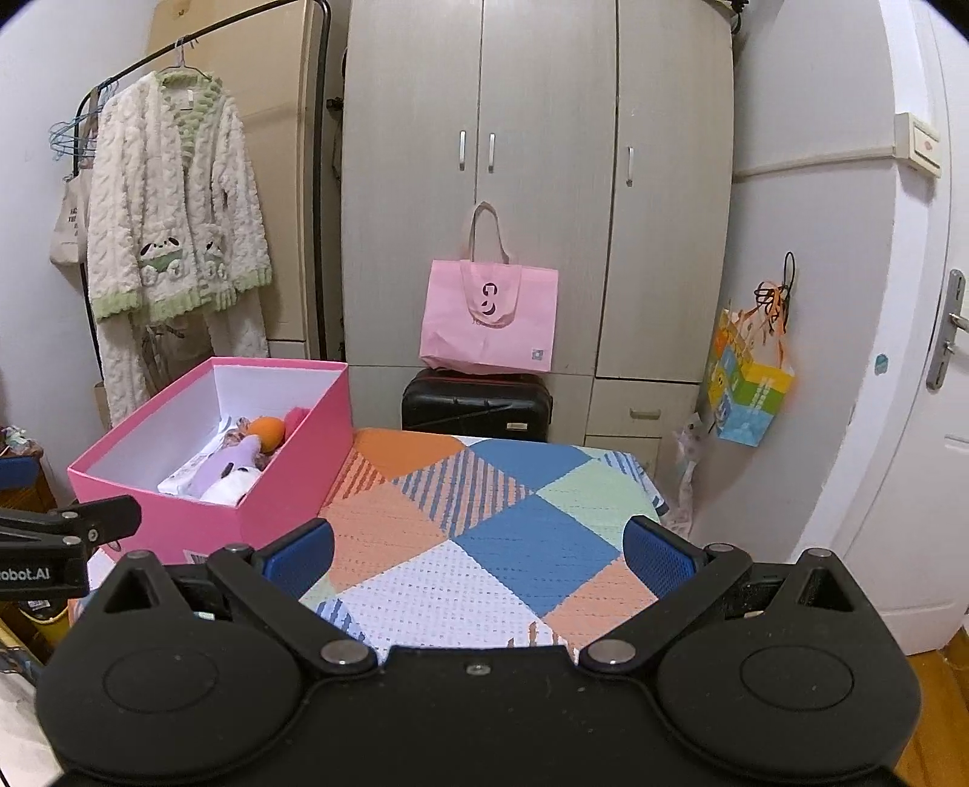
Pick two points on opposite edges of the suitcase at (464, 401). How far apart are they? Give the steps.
Actual size: about 35.2 cm
Edge pixels: (402, 397), (552, 409)
Size in the image = sqrt((552 - 402)^2 + (409 - 397)^2) = 150 px
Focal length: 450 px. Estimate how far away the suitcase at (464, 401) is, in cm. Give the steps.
Depth = focal length * actual size / size in the image = 450 * 35.2 / 150 = 105.6 cm
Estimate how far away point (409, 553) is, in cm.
39.9
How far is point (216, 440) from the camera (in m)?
0.534
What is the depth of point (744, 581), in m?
0.074
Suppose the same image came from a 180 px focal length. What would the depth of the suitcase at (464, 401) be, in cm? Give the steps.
Depth = focal length * actual size / size in the image = 180 * 35.2 / 150 = 42.2 cm
